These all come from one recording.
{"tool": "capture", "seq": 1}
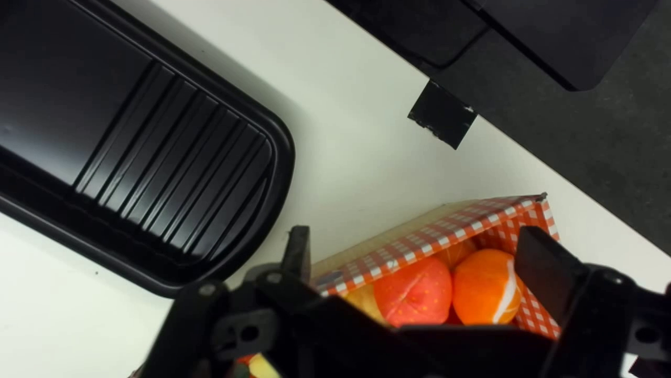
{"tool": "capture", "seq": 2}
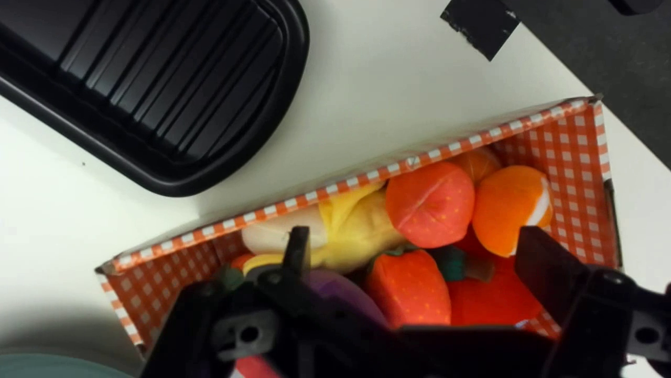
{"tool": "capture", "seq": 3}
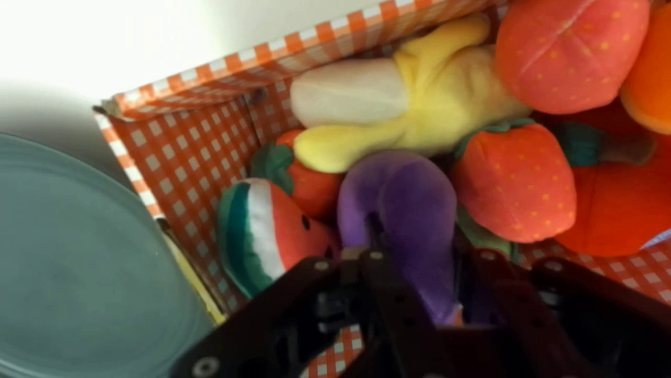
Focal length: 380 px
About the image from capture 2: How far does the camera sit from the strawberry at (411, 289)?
24.7cm
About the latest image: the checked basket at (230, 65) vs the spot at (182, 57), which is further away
the spot at (182, 57)
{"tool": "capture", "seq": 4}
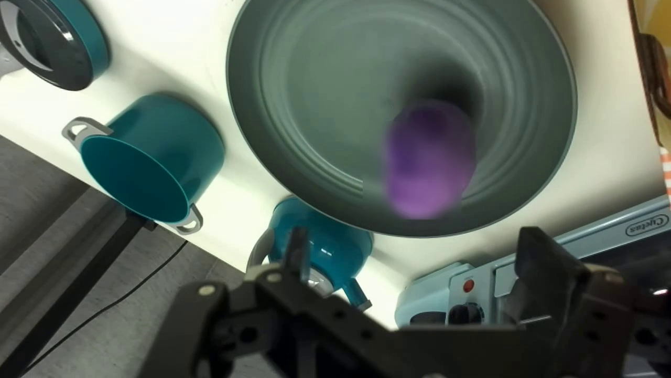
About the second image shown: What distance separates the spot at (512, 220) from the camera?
22.4cm
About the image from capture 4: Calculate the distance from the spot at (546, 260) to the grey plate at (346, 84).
21.9cm
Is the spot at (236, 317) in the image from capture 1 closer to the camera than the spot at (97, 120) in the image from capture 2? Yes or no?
yes
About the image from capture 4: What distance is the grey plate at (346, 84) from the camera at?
31.2cm
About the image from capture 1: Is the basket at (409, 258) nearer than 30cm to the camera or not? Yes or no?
yes
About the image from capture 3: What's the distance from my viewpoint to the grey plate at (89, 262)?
27.9cm
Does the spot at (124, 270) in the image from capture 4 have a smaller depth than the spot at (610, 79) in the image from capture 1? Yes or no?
yes
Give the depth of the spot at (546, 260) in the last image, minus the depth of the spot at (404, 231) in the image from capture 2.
-9.2cm
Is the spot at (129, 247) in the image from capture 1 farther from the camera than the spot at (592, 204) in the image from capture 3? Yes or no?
yes
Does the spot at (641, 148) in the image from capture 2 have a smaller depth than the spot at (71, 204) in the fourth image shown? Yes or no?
yes
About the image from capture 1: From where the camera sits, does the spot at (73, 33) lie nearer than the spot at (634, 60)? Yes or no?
yes
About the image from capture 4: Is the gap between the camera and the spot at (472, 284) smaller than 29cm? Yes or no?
no
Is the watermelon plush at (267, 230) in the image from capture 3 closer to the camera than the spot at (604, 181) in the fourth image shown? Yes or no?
yes
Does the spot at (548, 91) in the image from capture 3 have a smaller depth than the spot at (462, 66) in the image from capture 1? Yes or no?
yes
